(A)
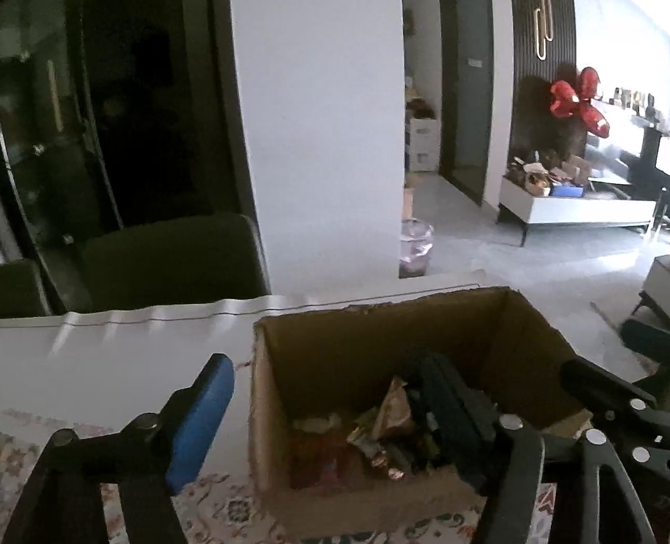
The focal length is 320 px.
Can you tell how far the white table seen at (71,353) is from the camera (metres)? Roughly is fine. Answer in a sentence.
That's 0.40 meters.
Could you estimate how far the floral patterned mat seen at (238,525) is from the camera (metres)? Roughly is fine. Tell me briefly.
0.22 meters, roughly.
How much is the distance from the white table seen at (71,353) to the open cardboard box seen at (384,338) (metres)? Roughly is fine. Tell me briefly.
Straight line: 0.51 meters.
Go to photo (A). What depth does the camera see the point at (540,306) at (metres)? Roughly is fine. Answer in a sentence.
It's roughly 1.49 meters from the lens.
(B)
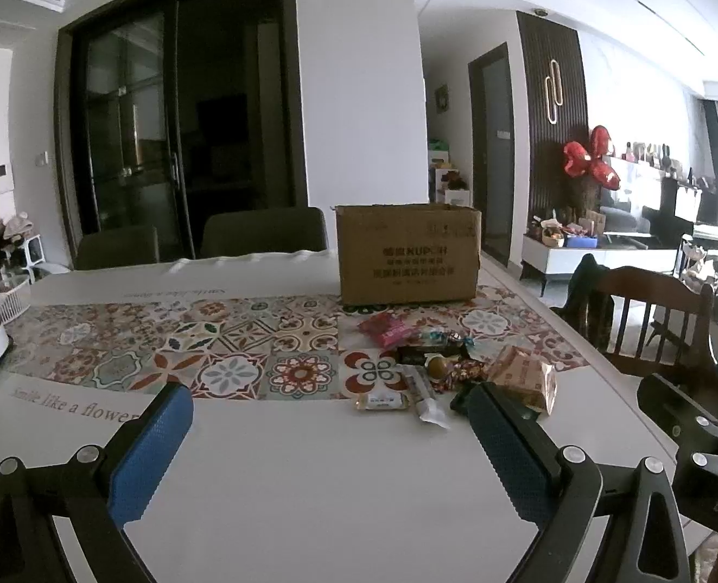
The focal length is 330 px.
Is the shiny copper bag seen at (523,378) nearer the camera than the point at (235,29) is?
yes
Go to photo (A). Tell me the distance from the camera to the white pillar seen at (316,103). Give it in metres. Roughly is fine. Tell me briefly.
About 1.02 meters.
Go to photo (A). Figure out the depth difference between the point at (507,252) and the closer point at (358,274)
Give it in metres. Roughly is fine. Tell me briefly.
Looks like 0.46 meters.
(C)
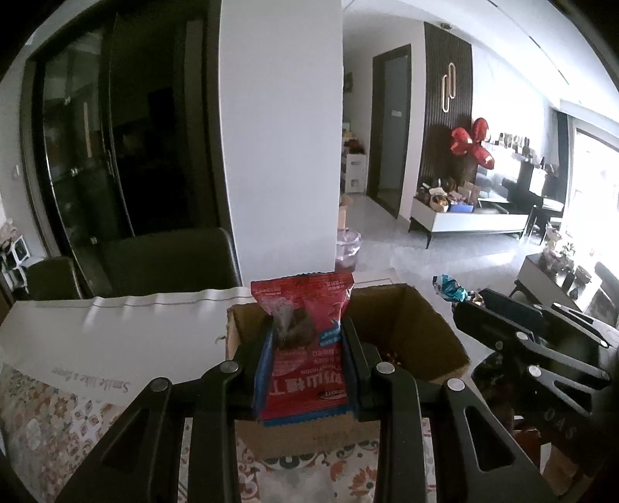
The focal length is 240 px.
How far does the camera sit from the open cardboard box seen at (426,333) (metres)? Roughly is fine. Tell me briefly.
Approximately 0.26 meters.
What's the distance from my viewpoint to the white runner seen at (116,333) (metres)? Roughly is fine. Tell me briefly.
Around 0.38 meters.
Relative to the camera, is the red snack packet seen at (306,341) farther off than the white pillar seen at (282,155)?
no
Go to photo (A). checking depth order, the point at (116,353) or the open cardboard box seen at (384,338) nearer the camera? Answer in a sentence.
The open cardboard box seen at (384,338) sits closer.
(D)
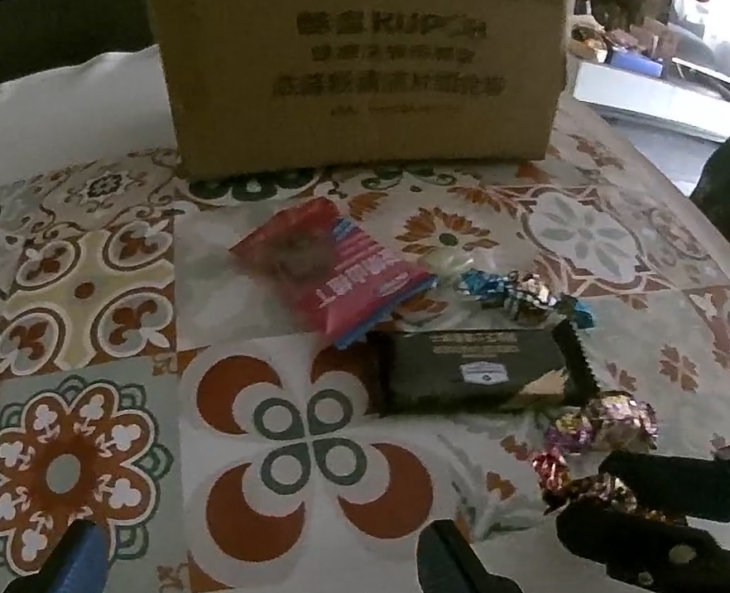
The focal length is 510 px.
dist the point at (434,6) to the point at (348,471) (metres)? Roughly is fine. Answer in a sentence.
My estimate is 0.23 meters.
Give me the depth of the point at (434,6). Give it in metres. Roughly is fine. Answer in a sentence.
Its depth is about 0.24 meters.
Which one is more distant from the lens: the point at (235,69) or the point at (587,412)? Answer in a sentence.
It would be the point at (235,69).
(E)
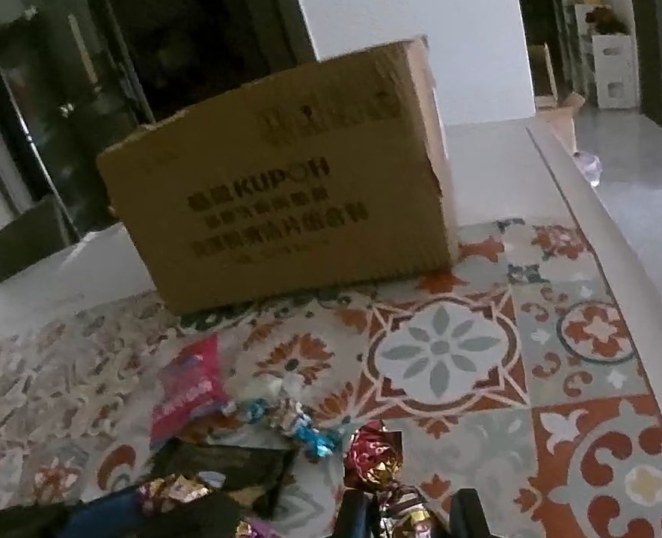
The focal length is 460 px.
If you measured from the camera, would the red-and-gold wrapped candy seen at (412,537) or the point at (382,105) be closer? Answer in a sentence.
The red-and-gold wrapped candy seen at (412,537) is nearer the lens.
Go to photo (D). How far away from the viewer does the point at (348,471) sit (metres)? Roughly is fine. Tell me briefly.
Approximately 0.16 meters.
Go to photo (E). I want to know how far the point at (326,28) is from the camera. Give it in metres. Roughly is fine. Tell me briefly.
About 1.23 meters from the camera.
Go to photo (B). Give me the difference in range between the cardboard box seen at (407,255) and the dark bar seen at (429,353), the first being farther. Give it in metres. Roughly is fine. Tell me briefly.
Around 0.11 meters deeper.
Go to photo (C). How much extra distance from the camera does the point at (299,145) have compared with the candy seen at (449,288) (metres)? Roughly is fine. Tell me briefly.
Around 0.95 meters, I think.
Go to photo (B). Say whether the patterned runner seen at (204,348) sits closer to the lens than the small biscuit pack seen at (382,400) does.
no
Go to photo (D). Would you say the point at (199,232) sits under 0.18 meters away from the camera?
no
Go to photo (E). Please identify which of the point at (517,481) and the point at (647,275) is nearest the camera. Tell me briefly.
The point at (517,481), by the look of it.
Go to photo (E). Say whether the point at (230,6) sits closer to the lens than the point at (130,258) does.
no
